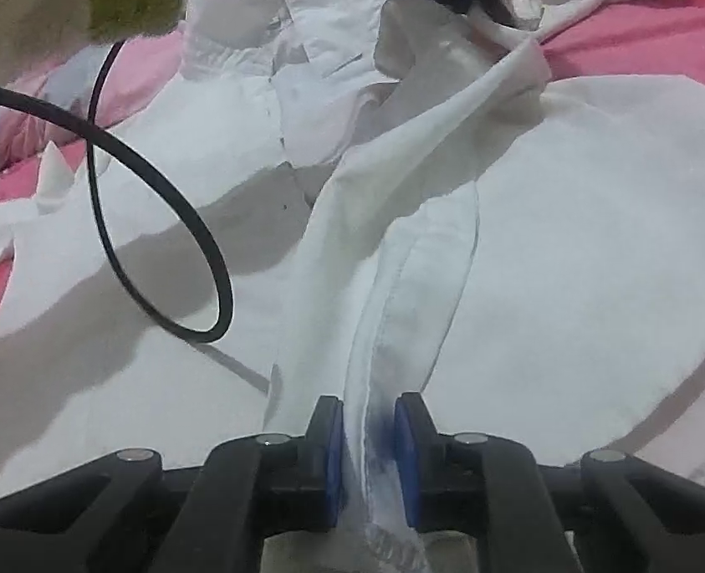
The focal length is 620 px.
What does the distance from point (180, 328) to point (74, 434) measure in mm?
67

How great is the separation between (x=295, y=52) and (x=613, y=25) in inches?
11.33

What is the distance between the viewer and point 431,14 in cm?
34.3

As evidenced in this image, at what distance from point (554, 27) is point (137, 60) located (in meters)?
0.496

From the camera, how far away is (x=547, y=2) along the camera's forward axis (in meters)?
0.434

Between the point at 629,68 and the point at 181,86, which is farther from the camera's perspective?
the point at 181,86

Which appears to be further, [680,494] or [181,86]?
[181,86]

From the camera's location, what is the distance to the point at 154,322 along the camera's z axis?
0.290m

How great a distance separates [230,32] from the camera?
582 mm

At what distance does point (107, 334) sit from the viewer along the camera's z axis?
29.9 cm

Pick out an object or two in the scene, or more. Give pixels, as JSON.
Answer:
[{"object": "black cable", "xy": [152, 269]}, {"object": "white shirt", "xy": [604, 202]}]

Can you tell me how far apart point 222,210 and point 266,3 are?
0.303 m

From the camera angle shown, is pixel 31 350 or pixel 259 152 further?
pixel 259 152

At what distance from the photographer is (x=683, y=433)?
131 millimetres

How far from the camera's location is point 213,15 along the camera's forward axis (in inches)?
23.20

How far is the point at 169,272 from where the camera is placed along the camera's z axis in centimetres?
32.7

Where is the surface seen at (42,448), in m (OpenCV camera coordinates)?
(-0.133, 0.070, 0.240)

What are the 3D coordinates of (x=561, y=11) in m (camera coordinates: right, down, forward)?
(0.151, -0.199, 0.405)
